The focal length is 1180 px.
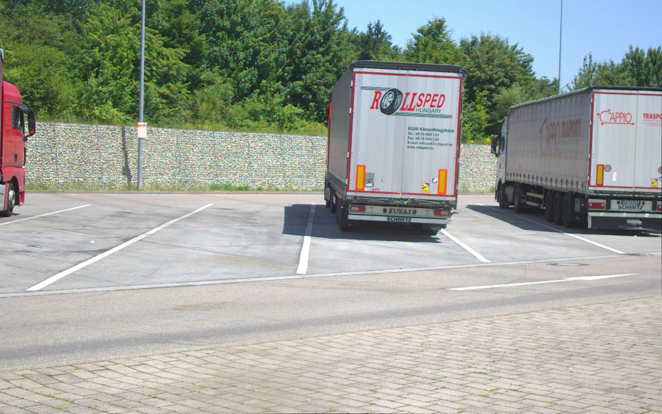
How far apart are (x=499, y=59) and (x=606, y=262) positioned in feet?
163

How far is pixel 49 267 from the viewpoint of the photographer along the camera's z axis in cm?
1838

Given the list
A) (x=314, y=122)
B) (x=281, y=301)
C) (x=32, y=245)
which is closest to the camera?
(x=281, y=301)

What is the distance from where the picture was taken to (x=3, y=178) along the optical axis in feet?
95.5

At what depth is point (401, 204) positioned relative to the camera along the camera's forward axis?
30217 mm

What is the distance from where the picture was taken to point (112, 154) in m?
47.6

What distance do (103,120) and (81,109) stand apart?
128 centimetres

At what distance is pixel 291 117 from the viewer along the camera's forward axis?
58270 mm

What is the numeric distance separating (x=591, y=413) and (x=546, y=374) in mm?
1382

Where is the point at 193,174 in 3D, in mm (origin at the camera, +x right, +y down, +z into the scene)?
(-5795, -1193, 50480)

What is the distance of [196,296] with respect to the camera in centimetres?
1508

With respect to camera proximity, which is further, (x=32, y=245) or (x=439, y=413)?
(x=32, y=245)

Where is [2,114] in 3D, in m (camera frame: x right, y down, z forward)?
(-7.55, -2.04, 27.38)

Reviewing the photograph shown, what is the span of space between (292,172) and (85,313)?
136ft

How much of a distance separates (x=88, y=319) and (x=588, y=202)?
23.5 meters

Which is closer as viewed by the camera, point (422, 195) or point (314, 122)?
point (422, 195)

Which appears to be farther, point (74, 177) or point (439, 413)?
point (74, 177)

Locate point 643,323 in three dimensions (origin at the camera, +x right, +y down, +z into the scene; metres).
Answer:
(3.13, 1.20, 11.77)

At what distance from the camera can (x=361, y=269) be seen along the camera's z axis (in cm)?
2005

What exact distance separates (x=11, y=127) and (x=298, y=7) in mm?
35213

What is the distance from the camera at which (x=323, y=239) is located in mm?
26288

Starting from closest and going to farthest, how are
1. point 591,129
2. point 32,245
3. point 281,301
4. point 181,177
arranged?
1. point 281,301
2. point 32,245
3. point 591,129
4. point 181,177

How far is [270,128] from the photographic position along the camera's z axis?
186ft
